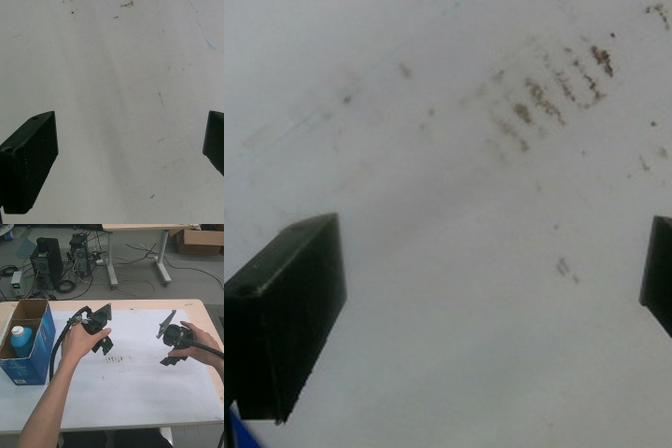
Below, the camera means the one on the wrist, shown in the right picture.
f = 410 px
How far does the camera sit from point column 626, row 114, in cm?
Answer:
approximately 19.7 centimetres
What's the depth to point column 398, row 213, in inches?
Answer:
approximately 8.2 inches
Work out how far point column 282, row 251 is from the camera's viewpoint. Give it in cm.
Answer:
approximately 8.1 centimetres
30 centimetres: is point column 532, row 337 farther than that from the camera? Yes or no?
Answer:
no
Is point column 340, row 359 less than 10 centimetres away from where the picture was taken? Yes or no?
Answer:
no
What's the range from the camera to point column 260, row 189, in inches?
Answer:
approximately 8.2 inches
